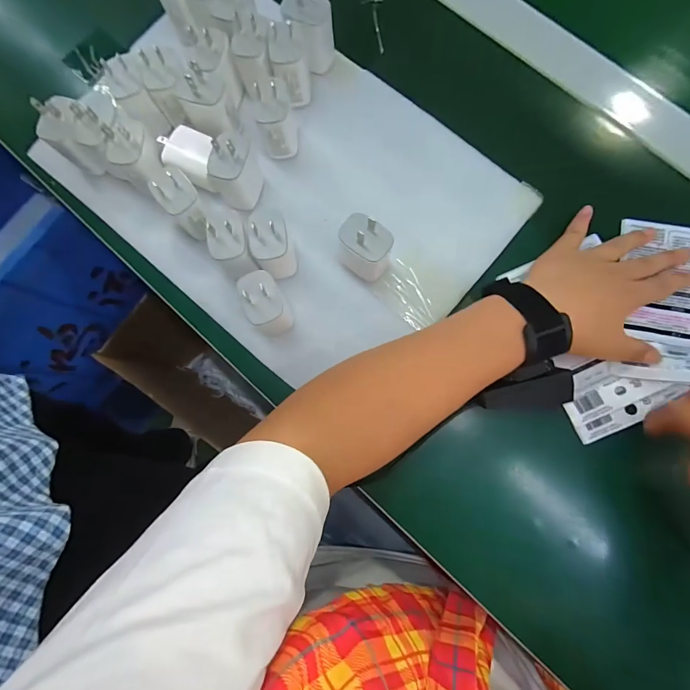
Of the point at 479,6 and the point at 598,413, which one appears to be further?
the point at 479,6

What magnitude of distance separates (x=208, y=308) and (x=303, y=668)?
258 mm

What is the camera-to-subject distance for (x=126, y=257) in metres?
0.332

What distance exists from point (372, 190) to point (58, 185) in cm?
30.5

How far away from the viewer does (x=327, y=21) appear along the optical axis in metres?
0.307

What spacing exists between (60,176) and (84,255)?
22.9cm

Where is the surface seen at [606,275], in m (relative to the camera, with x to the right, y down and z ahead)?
(0.212, -0.057, 0.288)

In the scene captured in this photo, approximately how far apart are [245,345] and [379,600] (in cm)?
21.7

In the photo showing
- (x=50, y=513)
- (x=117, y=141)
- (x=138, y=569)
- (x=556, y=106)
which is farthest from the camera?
(x=556, y=106)

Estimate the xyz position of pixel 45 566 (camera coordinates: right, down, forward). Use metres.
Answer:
(-0.200, 0.148, 0.237)

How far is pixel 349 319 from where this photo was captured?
1.022 feet

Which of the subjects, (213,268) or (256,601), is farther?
(213,268)

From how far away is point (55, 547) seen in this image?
0.236 m

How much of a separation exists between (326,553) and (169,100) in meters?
0.471

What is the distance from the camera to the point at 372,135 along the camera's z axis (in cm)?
33.4

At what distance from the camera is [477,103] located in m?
0.375

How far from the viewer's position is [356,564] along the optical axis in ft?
1.269

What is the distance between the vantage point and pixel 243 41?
0.299 m

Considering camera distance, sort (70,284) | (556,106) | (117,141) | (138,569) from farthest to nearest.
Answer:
(70,284)
(556,106)
(117,141)
(138,569)

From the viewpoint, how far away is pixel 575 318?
27.2cm

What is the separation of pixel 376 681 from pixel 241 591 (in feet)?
0.283

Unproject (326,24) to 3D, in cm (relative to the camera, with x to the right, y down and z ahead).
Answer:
(-1.6, -27.9, 30.9)

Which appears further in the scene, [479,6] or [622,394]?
[479,6]
